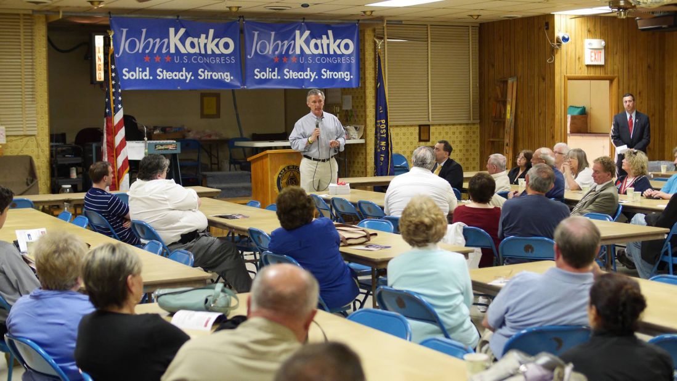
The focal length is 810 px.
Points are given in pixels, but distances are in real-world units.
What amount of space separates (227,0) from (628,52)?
709cm

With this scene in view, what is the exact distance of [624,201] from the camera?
7375 millimetres

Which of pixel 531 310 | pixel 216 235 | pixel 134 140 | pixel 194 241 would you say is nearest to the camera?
pixel 531 310

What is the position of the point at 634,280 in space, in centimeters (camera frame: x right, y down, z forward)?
(98, 30, 269)

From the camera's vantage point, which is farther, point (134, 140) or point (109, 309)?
point (134, 140)

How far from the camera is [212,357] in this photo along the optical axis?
81.7 inches

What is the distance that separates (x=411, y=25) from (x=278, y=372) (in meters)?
12.5

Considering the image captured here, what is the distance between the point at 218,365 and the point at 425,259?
193 centimetres

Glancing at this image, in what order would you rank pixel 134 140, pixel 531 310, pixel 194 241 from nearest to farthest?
pixel 531 310 < pixel 194 241 < pixel 134 140

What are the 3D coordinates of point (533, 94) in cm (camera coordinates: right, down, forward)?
(317, -156, 1327)

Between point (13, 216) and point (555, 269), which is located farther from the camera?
point (13, 216)

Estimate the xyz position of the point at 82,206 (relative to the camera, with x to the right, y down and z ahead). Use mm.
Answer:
(-3257, 200, 10375)

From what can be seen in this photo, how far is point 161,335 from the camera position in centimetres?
269

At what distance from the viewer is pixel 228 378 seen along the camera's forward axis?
2068mm

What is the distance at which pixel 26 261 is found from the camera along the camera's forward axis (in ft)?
16.5

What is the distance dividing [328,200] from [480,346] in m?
4.92

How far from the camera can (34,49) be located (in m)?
10.8

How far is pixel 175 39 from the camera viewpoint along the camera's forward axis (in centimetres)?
1117

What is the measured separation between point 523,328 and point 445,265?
0.61m

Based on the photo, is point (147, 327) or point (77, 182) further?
point (77, 182)

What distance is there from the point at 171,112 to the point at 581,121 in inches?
319

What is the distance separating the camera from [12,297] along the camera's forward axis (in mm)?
4238

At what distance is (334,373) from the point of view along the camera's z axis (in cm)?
138
